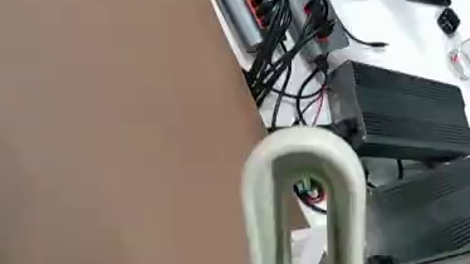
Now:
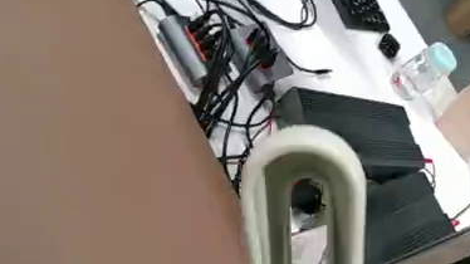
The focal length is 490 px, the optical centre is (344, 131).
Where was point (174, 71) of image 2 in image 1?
[229, 36]
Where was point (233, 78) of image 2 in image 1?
[288, 48]
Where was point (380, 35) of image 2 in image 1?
[440, 9]
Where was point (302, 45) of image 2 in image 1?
[359, 16]
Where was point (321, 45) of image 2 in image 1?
[378, 16]
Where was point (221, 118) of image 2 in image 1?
[273, 88]
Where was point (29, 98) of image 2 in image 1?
[86, 56]
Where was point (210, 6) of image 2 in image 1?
out of view
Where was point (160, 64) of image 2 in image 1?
[215, 28]
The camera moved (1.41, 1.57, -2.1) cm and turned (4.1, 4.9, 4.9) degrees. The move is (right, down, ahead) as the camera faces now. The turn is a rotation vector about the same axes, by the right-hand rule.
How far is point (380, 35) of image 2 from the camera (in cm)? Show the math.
In image 1: (440, 9)
Lens distortion: small
With the camera's turn undone = (440, 9) rotated by (-4.1, -4.9, -4.9) degrees = (387, 41)
Parallax in x = 387 − 380 = 7 px, too small to triangulate
Depth by eye ≈ 102.6 cm
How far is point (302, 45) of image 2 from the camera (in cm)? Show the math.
In image 1: (359, 16)
Lens distortion: small
With the camera's turn undone = (359, 16) rotated by (-4.1, -4.9, -4.9) degrees = (309, 53)
Parallax in y = 53 − 45 = 8 px, too small to triangulate
Depth by eye ≈ 83.0 cm
